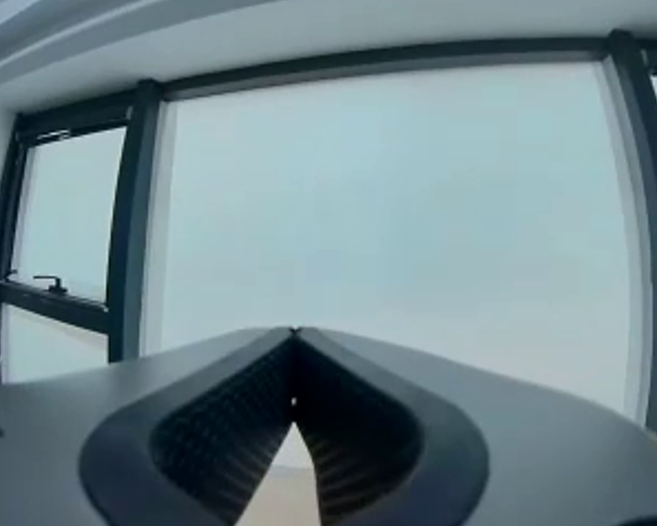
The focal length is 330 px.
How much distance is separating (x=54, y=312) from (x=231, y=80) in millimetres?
1192

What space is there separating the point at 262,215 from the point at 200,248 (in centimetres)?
25.5

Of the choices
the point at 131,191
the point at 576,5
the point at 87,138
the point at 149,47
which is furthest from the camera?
the point at 87,138

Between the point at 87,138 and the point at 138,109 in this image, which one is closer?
the point at 138,109

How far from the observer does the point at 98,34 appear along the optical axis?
0.786 metres

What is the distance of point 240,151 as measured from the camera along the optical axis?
1081 millimetres

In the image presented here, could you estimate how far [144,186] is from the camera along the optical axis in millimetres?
1081

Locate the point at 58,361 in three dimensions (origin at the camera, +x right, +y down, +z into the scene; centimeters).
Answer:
(-111.1, 48.6, 119.3)

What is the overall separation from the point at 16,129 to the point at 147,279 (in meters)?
1.188

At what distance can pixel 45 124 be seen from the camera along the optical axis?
1.186 m

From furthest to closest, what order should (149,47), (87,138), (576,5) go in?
1. (87,138)
2. (149,47)
3. (576,5)

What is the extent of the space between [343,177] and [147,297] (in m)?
0.818

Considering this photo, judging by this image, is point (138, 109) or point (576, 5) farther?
point (138, 109)

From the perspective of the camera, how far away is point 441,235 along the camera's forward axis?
0.958 meters

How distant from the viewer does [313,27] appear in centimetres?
78.3

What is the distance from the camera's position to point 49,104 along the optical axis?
3.760ft

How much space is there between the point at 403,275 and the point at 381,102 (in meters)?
0.548

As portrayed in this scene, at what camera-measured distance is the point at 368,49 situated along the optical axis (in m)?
0.906

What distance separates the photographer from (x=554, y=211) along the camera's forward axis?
88.8cm

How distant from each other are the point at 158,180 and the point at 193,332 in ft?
1.883

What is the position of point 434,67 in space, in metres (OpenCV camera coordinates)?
(0.359, -0.610, 0.926)

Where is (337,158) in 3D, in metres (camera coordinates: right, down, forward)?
(0.031, -0.329, 1.015)

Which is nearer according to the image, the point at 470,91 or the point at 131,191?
the point at 470,91
